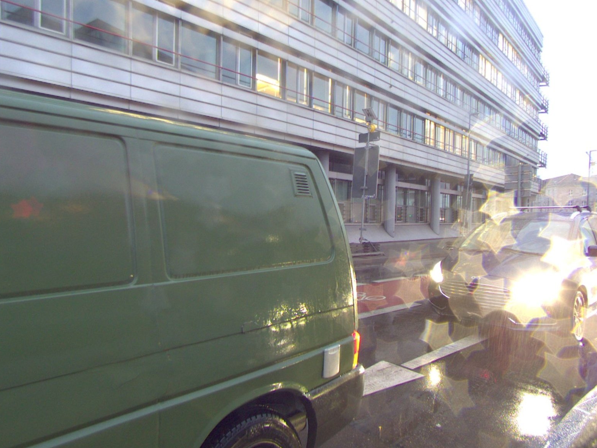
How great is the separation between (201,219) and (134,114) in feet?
1.56

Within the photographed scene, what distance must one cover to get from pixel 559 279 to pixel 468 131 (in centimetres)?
2549

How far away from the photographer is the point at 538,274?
4.91 metres

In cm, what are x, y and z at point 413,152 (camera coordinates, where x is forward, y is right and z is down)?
(2185, 649, -389)

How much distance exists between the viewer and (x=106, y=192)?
1.19 metres

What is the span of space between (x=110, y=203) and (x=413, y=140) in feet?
72.8

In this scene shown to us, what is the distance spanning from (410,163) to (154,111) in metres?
21.8

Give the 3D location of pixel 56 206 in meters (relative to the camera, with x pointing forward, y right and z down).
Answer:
(1.09, -0.72, -0.05)

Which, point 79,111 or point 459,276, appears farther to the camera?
point 459,276

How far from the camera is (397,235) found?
71.7 feet

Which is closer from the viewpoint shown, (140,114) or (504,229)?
(140,114)

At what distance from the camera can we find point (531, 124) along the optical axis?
41.3 m

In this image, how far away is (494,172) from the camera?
32200 mm

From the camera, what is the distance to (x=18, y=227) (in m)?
0.99

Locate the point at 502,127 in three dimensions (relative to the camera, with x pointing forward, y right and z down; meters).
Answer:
(34.32, 17.93, -8.21)

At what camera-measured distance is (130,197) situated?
4.04 feet

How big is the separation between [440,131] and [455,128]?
2300 millimetres

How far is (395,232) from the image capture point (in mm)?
21615

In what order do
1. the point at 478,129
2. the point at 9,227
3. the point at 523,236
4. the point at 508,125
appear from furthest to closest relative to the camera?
1. the point at 508,125
2. the point at 478,129
3. the point at 523,236
4. the point at 9,227

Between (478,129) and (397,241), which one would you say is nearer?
(397,241)

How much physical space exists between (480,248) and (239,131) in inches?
201

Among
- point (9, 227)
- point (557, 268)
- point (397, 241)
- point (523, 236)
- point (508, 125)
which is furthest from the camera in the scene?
point (508, 125)

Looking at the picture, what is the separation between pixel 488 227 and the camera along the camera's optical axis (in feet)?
24.2
